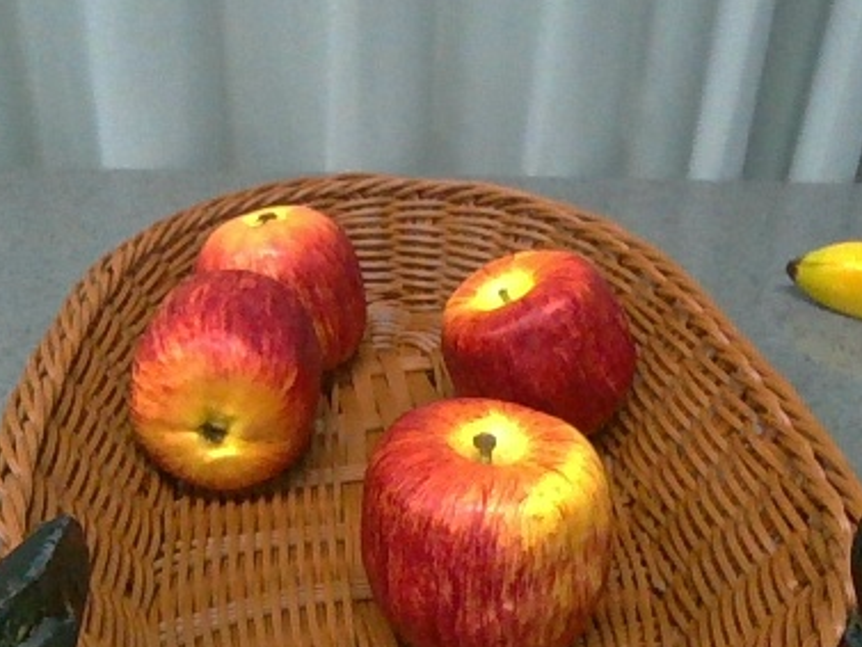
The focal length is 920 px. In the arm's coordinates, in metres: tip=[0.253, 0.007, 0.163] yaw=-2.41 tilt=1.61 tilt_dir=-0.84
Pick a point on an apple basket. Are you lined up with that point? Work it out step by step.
Apple basket: pixel (56, 440)
Going straight down, the gripper lands: below the image
Error right in the image ≈ -0.102 m
Error up in the image ≈ 0.148 m
Image right, in the arm's axes = (cos(yaw), sin(yaw)) = (cos(-2.41), sin(-2.41)) = (-0.744, -0.668)
Image up, in the arm's axes = (-sin(yaw), cos(yaw)) = (0.668, -0.744)
Move = error right · image right + error up · image up = -0.102 · (-0.744, -0.668) + 0.148 · (0.668, -0.744) = (0.175, -0.042) m
New position = tip + move = (0.253, 0.007) + (0.175, -0.042) = (0.428, -0.035) m
Length of the move = √(0.175² + (-0.042)²) = 0.180 m
Lined up (within 0.02 m)? 0.180 ≥ 0.02, so no
